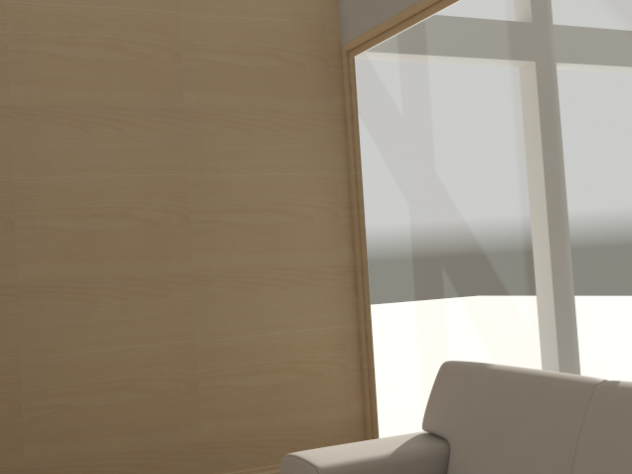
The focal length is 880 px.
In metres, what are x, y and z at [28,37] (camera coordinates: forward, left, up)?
(5.01, 1.63, 1.13)

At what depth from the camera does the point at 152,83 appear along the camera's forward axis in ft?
17.4

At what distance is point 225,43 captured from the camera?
5495 mm

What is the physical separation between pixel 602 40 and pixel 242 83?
2.50 meters

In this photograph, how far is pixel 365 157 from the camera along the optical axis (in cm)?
566

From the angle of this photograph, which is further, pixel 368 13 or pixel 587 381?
pixel 368 13

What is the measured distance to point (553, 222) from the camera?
4.01 m

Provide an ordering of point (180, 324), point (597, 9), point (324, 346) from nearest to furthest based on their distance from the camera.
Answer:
point (597, 9) → point (180, 324) → point (324, 346)

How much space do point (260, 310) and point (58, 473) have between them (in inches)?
58.5

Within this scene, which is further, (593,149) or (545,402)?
(593,149)

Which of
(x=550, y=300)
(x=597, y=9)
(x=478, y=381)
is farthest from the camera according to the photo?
(x=550, y=300)

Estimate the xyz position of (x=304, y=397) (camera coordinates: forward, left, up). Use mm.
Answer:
(5576, 71, -1012)

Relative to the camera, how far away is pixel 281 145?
561 cm

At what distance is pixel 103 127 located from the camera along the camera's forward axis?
5.15 metres

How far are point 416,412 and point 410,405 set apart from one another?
7cm

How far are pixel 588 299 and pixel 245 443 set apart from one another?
246 cm

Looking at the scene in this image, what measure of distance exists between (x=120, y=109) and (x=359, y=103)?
152 cm

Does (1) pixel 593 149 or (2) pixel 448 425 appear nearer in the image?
(2) pixel 448 425

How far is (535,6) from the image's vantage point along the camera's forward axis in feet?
13.3

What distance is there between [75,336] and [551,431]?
10.2ft

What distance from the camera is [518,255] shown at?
14.0 ft

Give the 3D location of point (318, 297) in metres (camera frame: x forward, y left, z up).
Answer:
(5.66, -0.02, -0.39)

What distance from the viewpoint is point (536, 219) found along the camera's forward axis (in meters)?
4.13
